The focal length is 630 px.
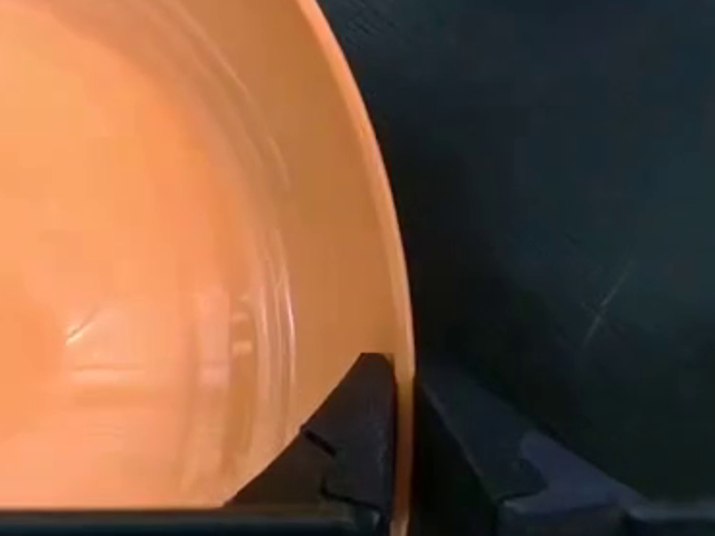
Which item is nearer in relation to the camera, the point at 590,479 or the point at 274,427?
the point at 590,479

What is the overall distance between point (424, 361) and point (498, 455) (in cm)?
3.2

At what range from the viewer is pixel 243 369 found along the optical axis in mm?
133

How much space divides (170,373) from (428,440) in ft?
0.241

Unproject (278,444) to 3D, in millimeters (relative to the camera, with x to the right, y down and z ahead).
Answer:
(-16, 35, 125)

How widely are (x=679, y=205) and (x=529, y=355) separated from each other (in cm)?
4.1

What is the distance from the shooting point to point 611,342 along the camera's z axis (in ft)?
0.409

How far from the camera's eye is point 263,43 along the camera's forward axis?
5.01 inches

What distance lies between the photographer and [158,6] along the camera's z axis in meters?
0.137

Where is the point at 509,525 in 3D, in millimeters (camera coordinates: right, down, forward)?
(14, 24, 57)

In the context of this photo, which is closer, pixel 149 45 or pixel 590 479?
pixel 590 479

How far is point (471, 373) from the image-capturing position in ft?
0.423

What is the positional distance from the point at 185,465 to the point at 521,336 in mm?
76

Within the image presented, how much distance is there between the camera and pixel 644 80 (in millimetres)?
124

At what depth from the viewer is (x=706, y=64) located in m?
0.122

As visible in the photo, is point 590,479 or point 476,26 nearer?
point 590,479

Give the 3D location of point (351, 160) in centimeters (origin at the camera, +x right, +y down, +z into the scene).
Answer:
(-0.1, -1.9, 11.3)

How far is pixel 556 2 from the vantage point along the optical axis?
0.126m

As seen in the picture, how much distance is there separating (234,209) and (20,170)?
0.053 metres

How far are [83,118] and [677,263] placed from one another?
5.15 inches

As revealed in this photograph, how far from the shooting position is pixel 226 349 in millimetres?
134
